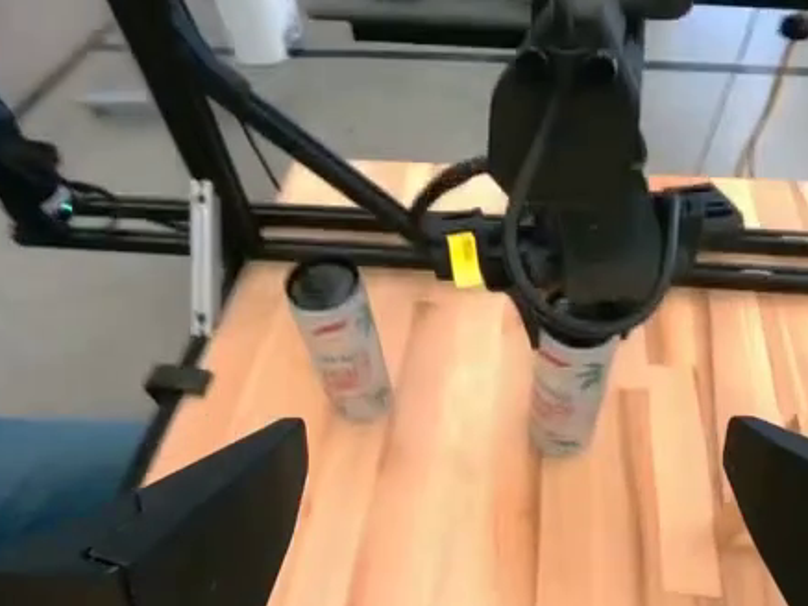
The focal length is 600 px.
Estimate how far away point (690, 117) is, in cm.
224.3
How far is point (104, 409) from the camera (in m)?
1.439
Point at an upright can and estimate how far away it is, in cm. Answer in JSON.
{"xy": [564, 392], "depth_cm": 42.6}
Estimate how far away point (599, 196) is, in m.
0.256
